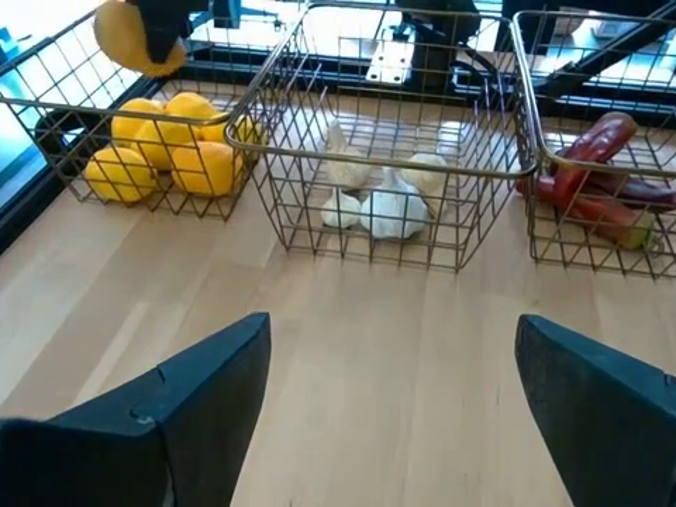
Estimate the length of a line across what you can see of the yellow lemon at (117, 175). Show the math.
Physical span ≈ 6.4 cm
Edges: (85, 175), (154, 175)
Span in the image = 154 − 85 = 69 px
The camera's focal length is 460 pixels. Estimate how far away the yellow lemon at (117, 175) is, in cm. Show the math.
Distance from the camera = focal length × physical span / span in the image = 460 × 6.4 / 69 = 42.7 cm
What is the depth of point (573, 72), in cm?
51.5
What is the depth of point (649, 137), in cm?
53.3
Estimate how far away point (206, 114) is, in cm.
48.3
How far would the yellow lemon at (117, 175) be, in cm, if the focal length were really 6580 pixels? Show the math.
Distance from the camera = focal length × physical span / span in the image = 6580 × 6.4 / 69 = 610.3 cm
